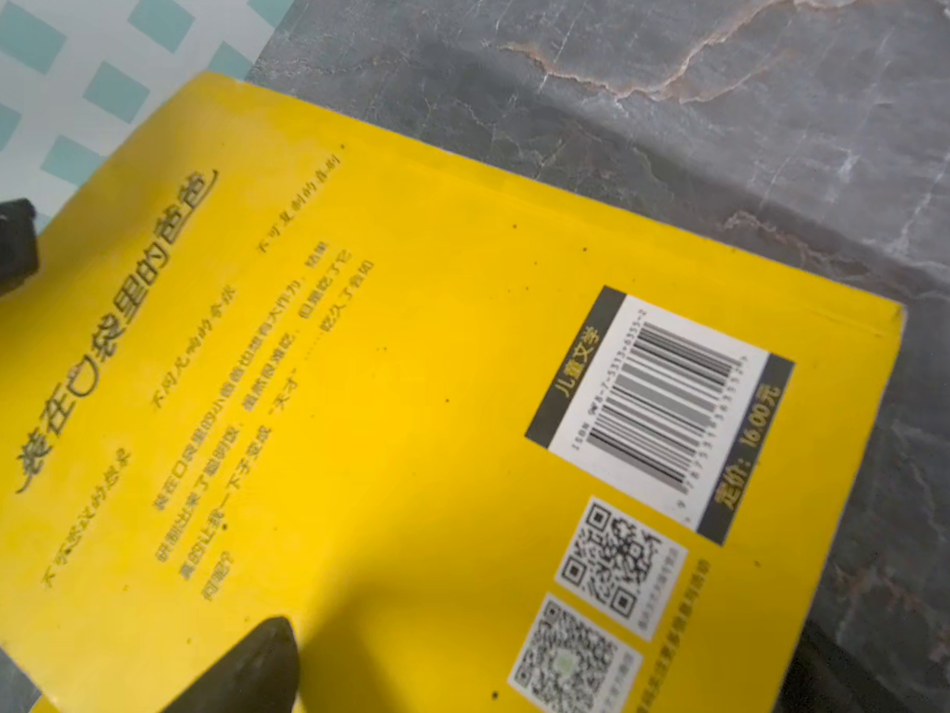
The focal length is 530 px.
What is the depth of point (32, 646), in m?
0.115
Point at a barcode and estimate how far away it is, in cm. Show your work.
Pixel: (660, 408)
Endpoints: (635, 467), (691, 339)
Apparent size = √((691 − 635)² + (467 − 339)²) = 140 px
Real size ≈ 2.5 cm
Depth = focal length × real size / apparent size = 530 × 2.5 / 140 = 9.5 cm
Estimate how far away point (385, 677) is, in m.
0.095
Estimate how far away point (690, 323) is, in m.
0.101
